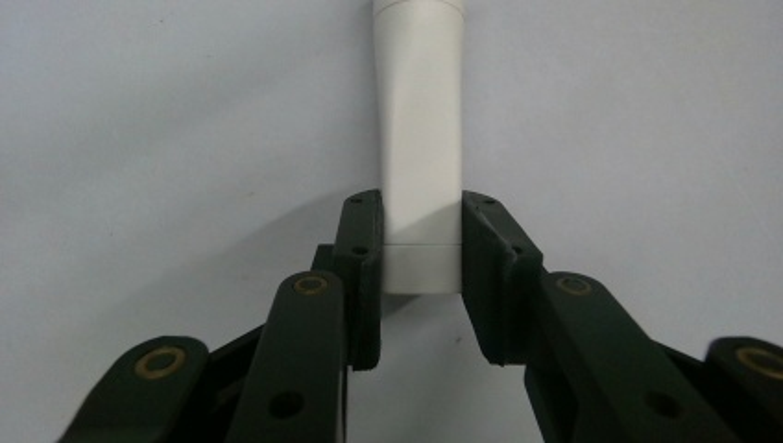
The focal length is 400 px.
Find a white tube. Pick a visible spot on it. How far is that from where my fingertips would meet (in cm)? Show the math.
Where the fingertips would meet: at (425, 248), depth ≈ 11.4 cm
White tube: at (420, 139), depth ≈ 9.7 cm
Ahead = object depth − fingertip depth = 9.7 − 11.4 = -1.7 cm
Right of the fingertips ≈ -0.3 cm
Down from the fingertips ≈ -2.7 cm
Total distance = √(ahead² + right² + down²) = √((-1.7)² + (-0.3)² + (-2.7)²) = 3.2 cm
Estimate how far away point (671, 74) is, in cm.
13.6
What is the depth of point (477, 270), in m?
0.09
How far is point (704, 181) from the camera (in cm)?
13.6
